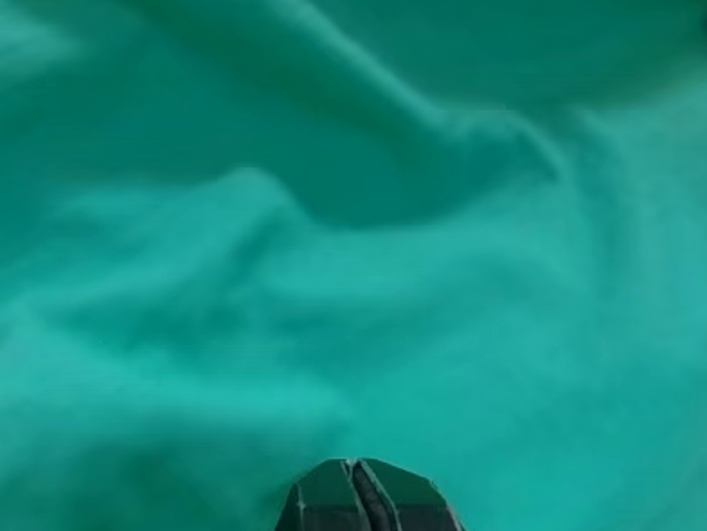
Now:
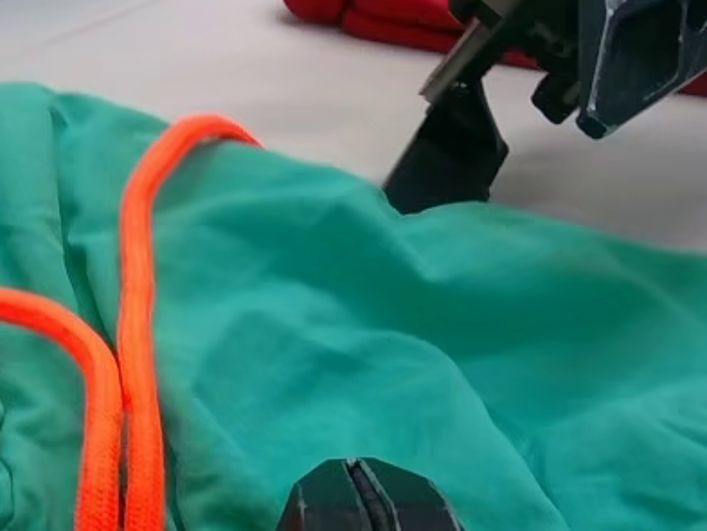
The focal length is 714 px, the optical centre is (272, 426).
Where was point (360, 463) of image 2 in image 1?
on the gripper
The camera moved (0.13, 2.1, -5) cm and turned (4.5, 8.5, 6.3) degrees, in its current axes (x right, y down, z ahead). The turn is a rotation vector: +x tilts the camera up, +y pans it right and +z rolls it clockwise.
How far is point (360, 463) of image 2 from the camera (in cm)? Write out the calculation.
Match in image 1: it moves with the camera, so can't triangulate
Estimated depth ~ 8.3 cm
